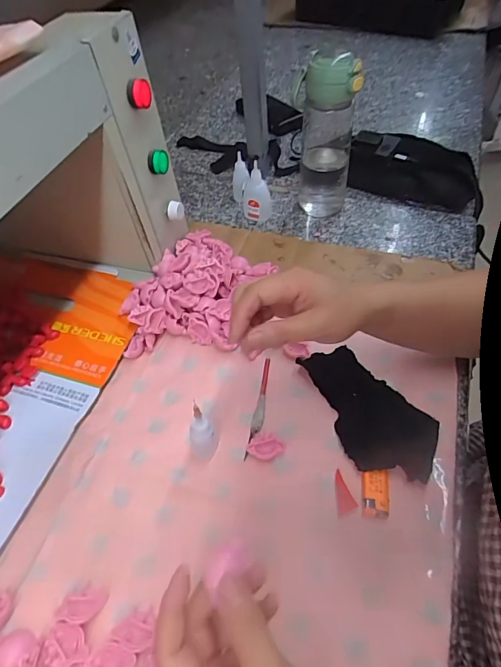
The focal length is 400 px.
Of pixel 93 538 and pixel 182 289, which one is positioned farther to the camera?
pixel 182 289

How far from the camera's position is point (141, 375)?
46.7 centimetres

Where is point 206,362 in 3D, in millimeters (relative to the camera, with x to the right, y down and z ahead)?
(-52, 35, 475)

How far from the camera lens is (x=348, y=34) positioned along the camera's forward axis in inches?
38.79

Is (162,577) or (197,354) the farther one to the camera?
(197,354)

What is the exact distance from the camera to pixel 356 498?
1.196ft

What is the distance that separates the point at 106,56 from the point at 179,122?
20.05 inches

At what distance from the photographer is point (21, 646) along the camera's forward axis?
32.2cm

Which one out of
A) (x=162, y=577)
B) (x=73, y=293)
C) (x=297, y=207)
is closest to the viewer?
(x=162, y=577)

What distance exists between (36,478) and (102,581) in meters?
0.119

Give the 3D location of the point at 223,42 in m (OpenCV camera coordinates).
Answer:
(-0.069, -0.738, 1.019)

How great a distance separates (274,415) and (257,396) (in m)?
0.032

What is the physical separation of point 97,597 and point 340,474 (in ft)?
0.767

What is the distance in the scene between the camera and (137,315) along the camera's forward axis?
0.491m

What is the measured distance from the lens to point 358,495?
36.6cm

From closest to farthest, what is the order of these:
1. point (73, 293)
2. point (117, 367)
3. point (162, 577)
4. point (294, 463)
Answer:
1. point (162, 577)
2. point (294, 463)
3. point (117, 367)
4. point (73, 293)

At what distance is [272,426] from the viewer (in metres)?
0.418

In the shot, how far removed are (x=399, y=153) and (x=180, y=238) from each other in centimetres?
39.8

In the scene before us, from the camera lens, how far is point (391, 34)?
37.30 inches

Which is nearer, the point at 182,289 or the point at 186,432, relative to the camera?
the point at 186,432

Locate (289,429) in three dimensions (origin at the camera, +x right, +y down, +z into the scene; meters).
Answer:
(0.040, 0.100, 0.417)

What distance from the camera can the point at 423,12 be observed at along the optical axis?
0.887m

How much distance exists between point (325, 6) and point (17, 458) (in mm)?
1159
